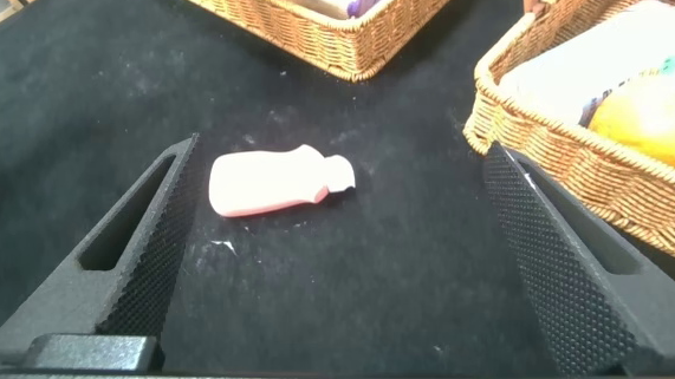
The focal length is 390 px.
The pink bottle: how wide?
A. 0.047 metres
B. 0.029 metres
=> A
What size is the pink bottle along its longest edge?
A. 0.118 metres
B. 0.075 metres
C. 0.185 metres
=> A
